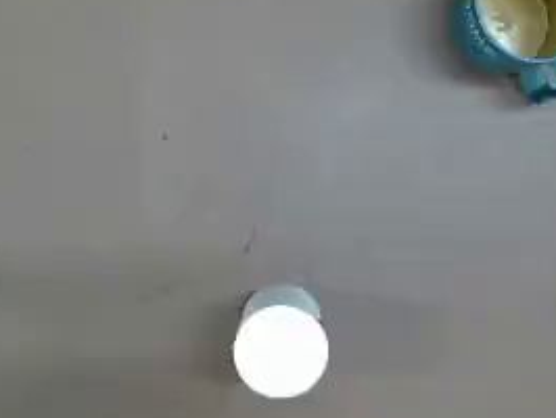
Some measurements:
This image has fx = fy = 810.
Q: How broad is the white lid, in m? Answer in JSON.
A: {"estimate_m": 0.055}
